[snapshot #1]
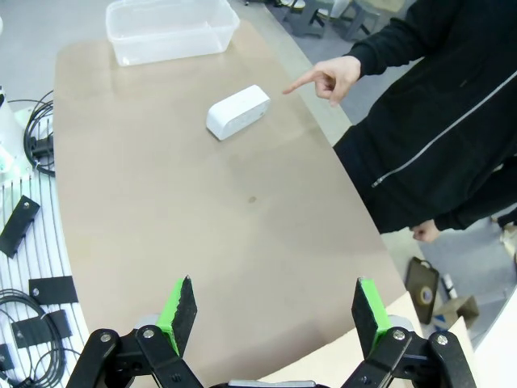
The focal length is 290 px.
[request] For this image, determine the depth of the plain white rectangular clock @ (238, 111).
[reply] I'd say 21.7 inches.
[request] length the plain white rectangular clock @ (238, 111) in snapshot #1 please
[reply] Probably 5.7 inches.
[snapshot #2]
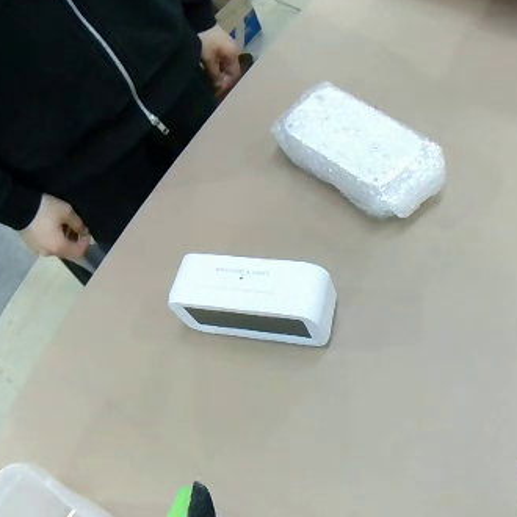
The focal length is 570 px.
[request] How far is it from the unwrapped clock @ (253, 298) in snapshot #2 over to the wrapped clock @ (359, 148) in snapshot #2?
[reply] Estimated: 7.0 inches.
